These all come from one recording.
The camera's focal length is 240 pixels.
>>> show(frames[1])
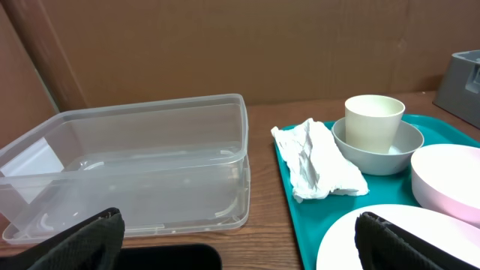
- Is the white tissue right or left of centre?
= right
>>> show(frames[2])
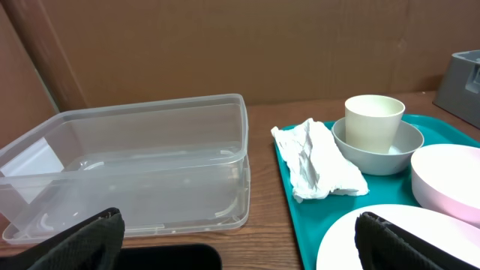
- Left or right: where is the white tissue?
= right
